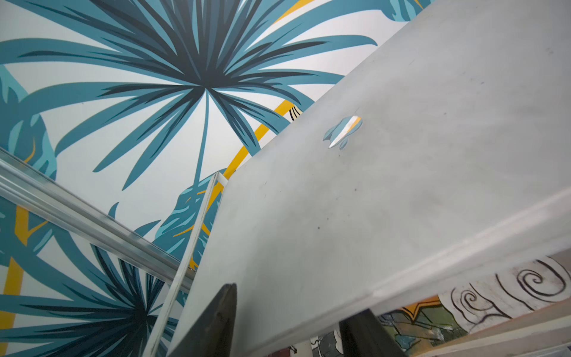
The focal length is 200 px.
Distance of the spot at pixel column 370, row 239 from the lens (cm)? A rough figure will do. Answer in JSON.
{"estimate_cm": 9}
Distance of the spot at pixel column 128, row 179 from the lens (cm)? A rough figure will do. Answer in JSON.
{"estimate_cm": 33}
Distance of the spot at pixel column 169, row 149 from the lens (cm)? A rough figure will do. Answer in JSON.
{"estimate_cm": 32}
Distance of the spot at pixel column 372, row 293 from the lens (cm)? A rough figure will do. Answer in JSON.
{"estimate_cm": 7}
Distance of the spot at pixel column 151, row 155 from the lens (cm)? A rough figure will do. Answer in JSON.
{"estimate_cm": 32}
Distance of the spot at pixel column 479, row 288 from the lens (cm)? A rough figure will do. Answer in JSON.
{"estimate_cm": 18}
